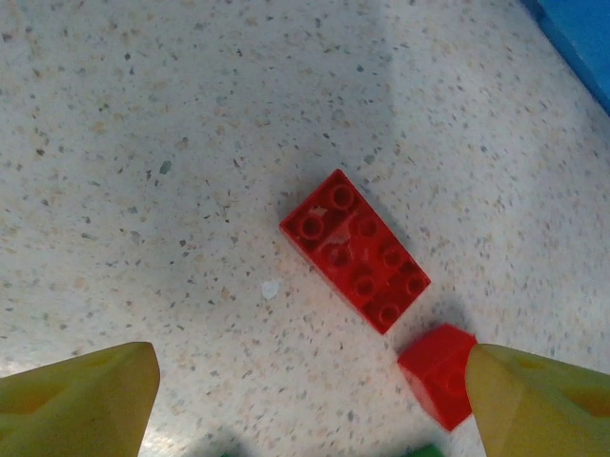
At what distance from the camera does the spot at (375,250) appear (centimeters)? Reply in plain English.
The spot at (375,250) sits 14.6 cm from the camera.
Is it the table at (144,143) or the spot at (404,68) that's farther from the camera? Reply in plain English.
Of the table at (144,143) and the spot at (404,68), the one with the larger depth is the spot at (404,68).
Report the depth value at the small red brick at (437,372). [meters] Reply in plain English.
The small red brick at (437,372) appears at a camera distance of 0.155 m.
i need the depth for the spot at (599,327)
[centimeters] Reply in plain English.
Seen from the camera, the spot at (599,327) lies at a depth of 21.5 cm.
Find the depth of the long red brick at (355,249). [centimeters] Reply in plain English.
The distance from the camera to the long red brick at (355,249) is 14.3 cm.
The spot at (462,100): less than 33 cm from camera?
yes
